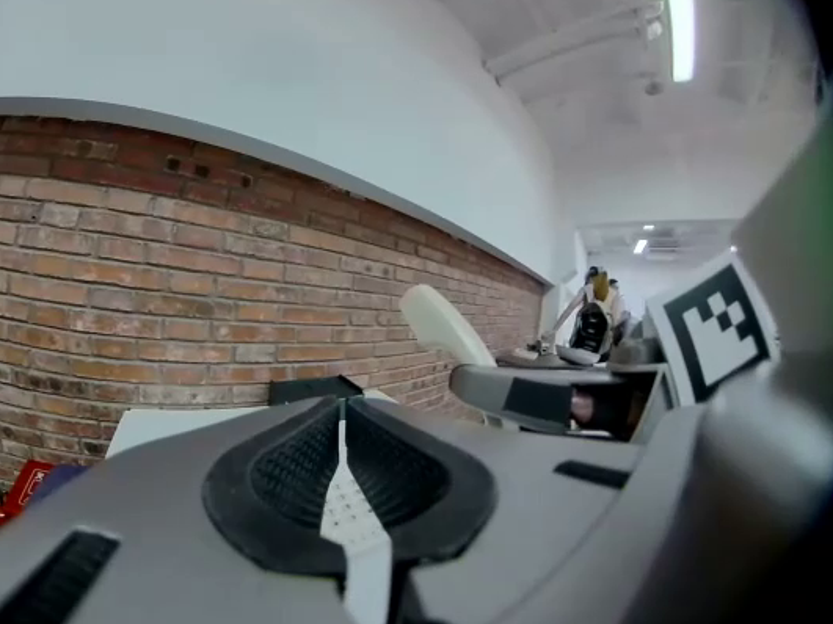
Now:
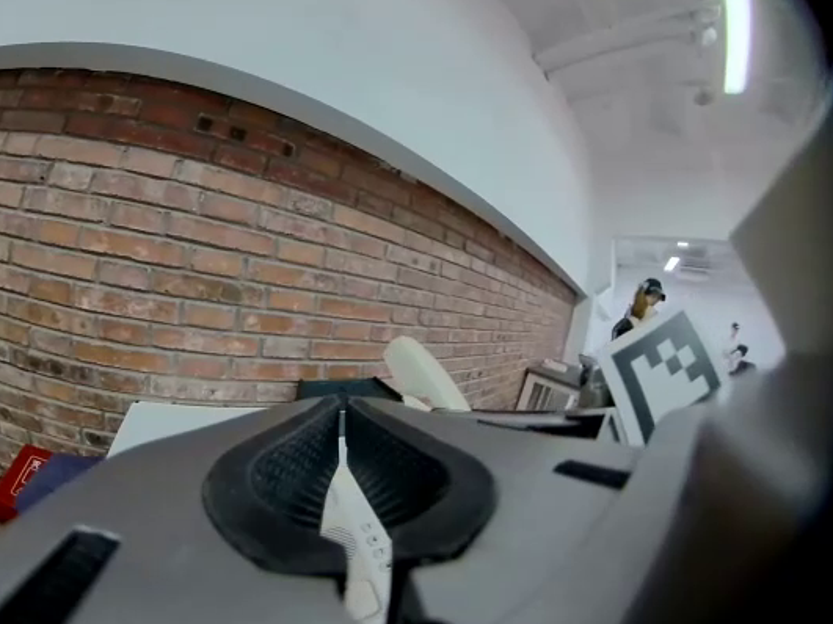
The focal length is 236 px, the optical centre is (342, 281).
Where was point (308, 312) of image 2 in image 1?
[273, 321]
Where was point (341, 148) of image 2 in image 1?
[293, 175]
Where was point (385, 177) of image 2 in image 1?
[335, 198]
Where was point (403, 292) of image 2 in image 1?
[360, 297]
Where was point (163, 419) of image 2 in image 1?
[154, 423]
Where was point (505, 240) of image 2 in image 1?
[459, 242]
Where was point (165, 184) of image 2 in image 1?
[142, 219]
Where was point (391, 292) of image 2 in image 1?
[348, 298]
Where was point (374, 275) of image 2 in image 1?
[330, 284]
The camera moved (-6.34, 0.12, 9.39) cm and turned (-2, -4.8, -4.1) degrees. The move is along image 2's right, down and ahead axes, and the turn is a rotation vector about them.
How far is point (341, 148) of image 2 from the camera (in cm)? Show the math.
Match in image 1: (293, 175)
Lens distortion: too large to triangulate
Estimated depth ≈ 57.8 cm
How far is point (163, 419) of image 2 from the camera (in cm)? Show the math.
Match in image 1: (154, 423)
Lens distortion: too large to triangulate
Estimated depth ≈ 38.7 cm
